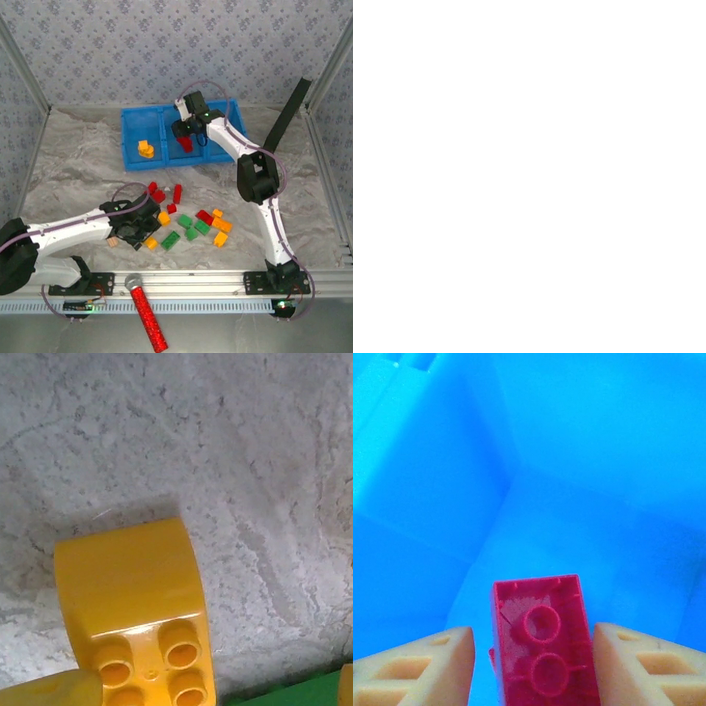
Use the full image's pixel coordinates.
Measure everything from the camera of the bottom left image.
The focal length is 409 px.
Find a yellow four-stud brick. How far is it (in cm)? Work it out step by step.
Location: (137, 622)
Edges: (71, 643), (206, 612)
Size in the image = sqrt((206 - 71)**2 + (643 - 612)**2) = 139 px
Real size ~ 3.1 cm
Depth = focal length * real size / size in the image = 409 * 3.1 / 139 = 9.1 cm
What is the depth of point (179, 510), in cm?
10.4
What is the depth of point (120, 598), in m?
0.089
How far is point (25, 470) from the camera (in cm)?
8.8
